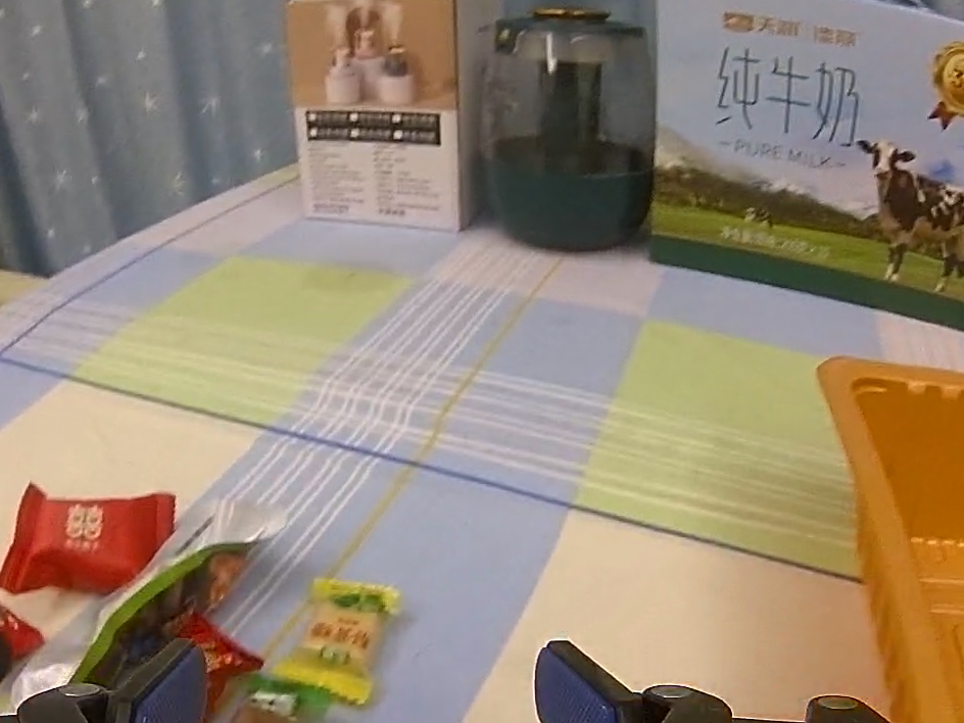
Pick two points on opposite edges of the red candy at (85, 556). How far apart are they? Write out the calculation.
Actual size ≈ 3.6 cm
Edge pixels: (83, 591), (89, 499)
Size in pixels = √((89 − 83)² + (591 − 499)²) = 92 px
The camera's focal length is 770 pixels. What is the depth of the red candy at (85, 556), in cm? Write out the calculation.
Depth = focal length × actual size ÷ size in pixels = 770 × 3.6 ÷ 92 = 30.1 cm
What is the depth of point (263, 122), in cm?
85.0
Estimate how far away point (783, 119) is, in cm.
39.1
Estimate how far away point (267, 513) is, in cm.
28.4
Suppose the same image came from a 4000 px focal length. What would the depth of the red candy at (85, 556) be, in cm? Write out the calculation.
Depth = focal length × actual size ÷ size in pixels = 4000 × 3.6 ÷ 92 = 156.5 cm
